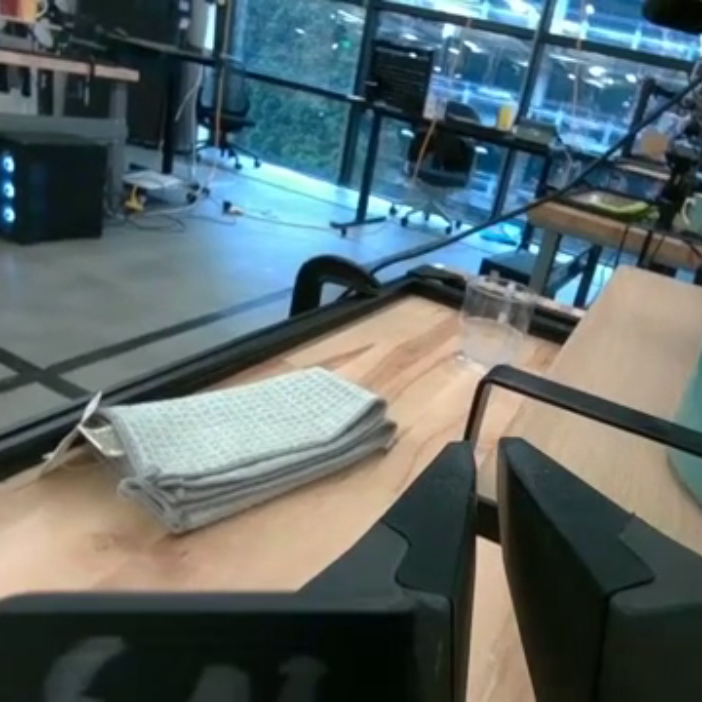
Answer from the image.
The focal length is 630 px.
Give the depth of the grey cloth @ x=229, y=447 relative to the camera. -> 381 mm
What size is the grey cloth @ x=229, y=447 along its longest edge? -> 176 mm
